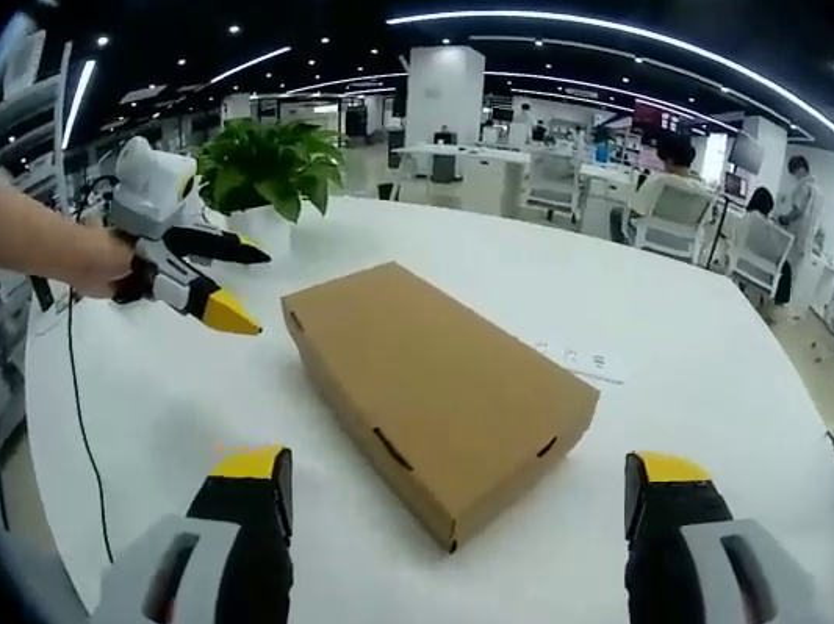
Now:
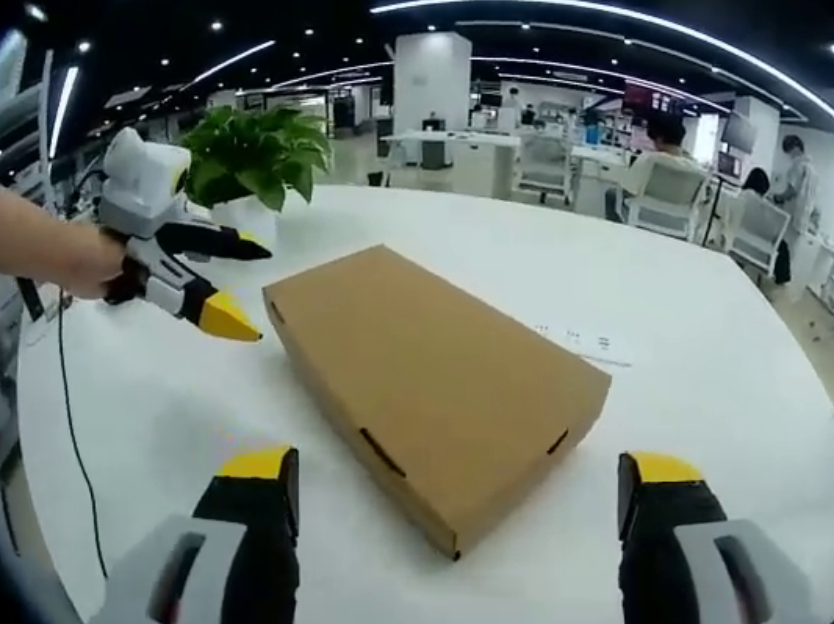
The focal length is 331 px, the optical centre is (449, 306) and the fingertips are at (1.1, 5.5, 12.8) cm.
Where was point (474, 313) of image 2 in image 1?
[476, 329]
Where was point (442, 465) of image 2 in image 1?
[444, 462]
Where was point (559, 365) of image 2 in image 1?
[552, 379]
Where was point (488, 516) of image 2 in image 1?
[483, 511]
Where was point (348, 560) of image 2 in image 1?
[350, 553]
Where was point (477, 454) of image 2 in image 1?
[475, 454]
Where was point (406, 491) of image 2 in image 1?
[411, 485]
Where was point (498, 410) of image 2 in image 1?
[495, 417]
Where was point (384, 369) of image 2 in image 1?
[395, 378]
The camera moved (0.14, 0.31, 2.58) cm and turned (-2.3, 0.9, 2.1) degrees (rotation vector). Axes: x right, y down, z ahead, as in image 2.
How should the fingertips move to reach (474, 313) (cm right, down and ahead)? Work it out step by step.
Match in image 1: (476, 329)
Lens distortion: small
Corrected for the turn = (476, 329) rotated by (2.3, -0.9, -2.1) degrees = (471, 315)
Disparity in x = 471 − 474 = -3 px, too small to triangulate
Depth by eye ≈ 26.8 cm
Right of the camera = (x − centre x) × depth / focal length = (474 − 449) × 26.8 / 331 = 2.0 cm
Down from the camera = (y − centre y) × depth / focal length = (313 − 306) × 26.8 / 331 = 0.6 cm
From the fingertips = (right, down, depth) − fingertips = (2.0, 0.6, 26.8) − (1.1, 5.5, 12.8) = (0.9, -4.9, 14.0) cm
Would the fingertips close on that exact spot? no
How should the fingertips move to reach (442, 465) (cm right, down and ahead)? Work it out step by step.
Match in image 1: (444, 462)
Lens distortion: too large to triangulate
Depth by eye ≈ 15.4 cm
Right of the camera ≈ -0.4 cm
Down from the camera ≈ 8.1 cm
From the fingertips = (right, down, depth) − fingertips = (-0.4, 8.1, 15.4) − (1.1, 5.5, 12.8) = (-1.5, 2.6, 2.6) cm
Would the fingertips close on that exact spot? no
